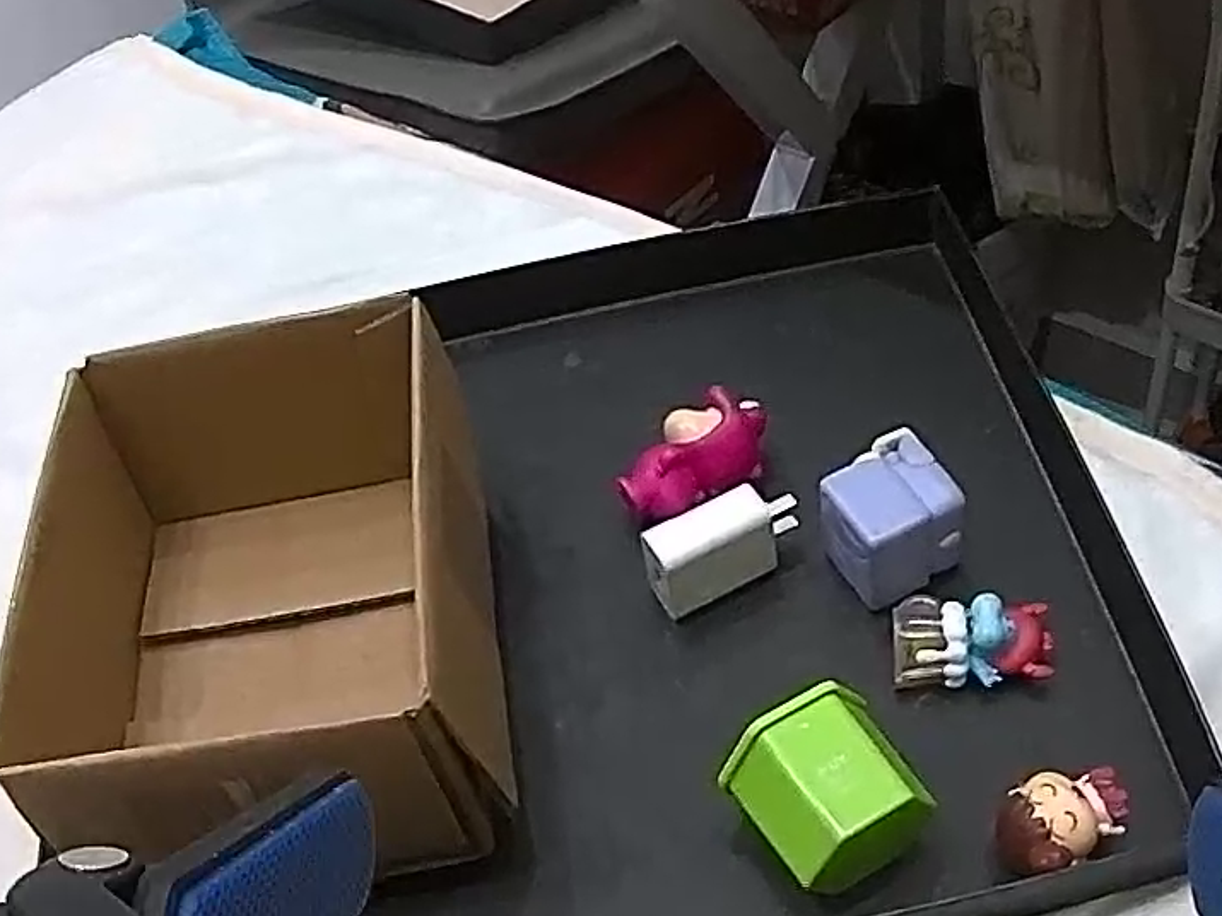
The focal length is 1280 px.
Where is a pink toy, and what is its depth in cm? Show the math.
Pixel: (706, 453)
Endpoints: (619, 487), (764, 419)
Apparent span = sqrt((764 - 619)**2 + (487 - 419)**2) = 160 px
Actual span ~ 6.3 cm
Distance = focal length * actual span / apparent span = 1280 * 6.3 / 160 = 50.4 cm
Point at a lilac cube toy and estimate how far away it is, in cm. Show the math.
Pixel: (896, 515)
Endpoints: (833, 561), (951, 477)
Apparent span = sqrt((951 - 833)**2 + (561 - 477)**2) = 145 px
Actual span ~ 5.2 cm
Distance = focal length * actual span / apparent span = 1280 * 5.2 / 145 = 45.9 cm
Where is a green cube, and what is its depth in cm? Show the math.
Pixel: (821, 785)
Endpoints: (770, 712), (881, 868)
Apparent span = sqrt((881 - 770)**2 + (868 - 712)**2) = 191 px
Actual span ~ 6.0 cm
Distance = focal length * actual span / apparent span = 1280 * 6.0 / 191 = 40.2 cm
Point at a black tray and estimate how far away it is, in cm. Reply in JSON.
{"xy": [631, 886], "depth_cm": 39.8}
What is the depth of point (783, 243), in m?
0.592
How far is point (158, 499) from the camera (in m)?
0.493
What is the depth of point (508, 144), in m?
0.800
